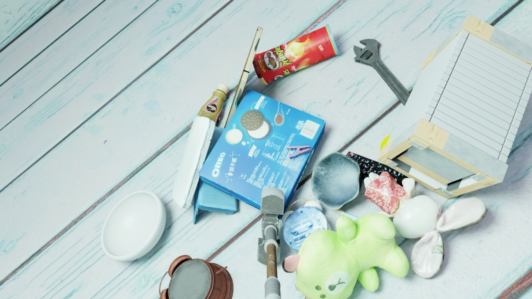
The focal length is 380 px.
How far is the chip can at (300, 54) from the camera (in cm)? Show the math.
Edge pixels: (255, 72), (334, 39)
Real size across the view ≈ 22.3 cm
Size in pixels = √((334 - 255)² + (72 - 39)²) = 86 px
Depth = focal length × real size / size in pixels = 380 × 22.3 / 86 = 98.5 cm
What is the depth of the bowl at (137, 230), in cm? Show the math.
Edge pixels: (133, 192), (133, 260)
Real size across the view ≈ 16.5 cm
Size in pixels = 260 - 192 = 68 px
Depth = focal length × real size / size in pixels = 380 × 16.5 / 68 = 92.2 cm
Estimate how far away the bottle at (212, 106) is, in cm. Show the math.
Edge pixels: (224, 84), (208, 118)
Real size across the view ≈ 10.4 cm
Size in pixels = √((224 - 208)² + (118 - 84)²) = 38 px
Depth = focal length × real size / size in pixels = 380 × 10.4 / 38 = 104.0 cm
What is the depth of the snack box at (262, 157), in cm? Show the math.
Edge pixels: (284, 103), (237, 199)
Real size across the view ≈ 23.4 cm
Size in pixels = √((284 - 237)² + (199 - 103)²) = 107 px
Depth = focal length × real size / size in pixels = 380 × 23.4 / 107 = 83.1 cm
